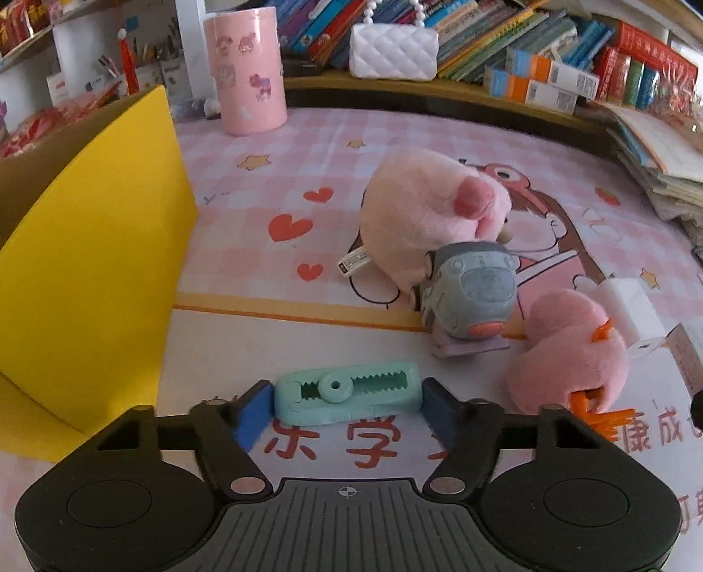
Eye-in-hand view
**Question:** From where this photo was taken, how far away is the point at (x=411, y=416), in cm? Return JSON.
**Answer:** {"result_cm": 15.3}

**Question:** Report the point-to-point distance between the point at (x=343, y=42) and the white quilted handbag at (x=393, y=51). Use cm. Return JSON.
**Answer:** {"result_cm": 9.0}

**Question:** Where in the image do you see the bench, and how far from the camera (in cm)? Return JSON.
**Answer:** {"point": null, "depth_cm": null}

